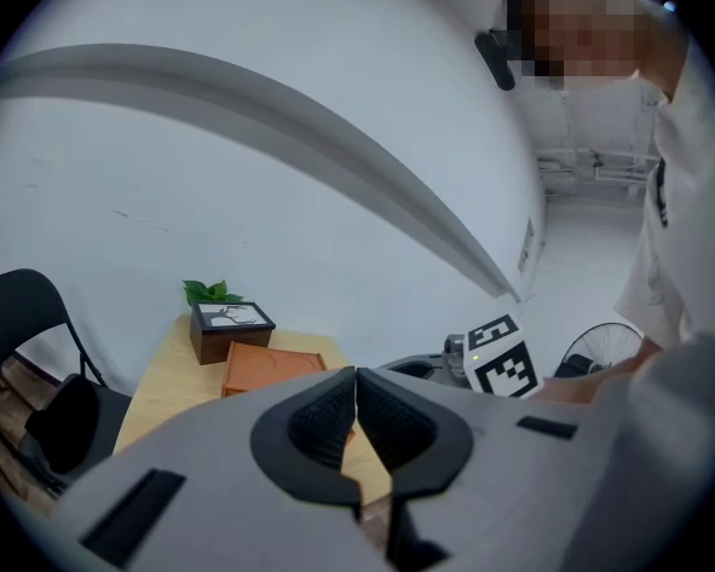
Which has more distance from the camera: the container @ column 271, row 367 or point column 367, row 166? Point column 367, row 166.
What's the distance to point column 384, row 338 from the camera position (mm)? 1014 millimetres.
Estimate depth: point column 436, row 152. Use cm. 63.6 centimetres.
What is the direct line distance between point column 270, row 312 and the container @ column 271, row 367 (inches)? 12.4 inches.
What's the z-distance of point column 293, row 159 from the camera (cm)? 54.3 centimetres.
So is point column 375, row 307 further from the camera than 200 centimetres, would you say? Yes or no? No.
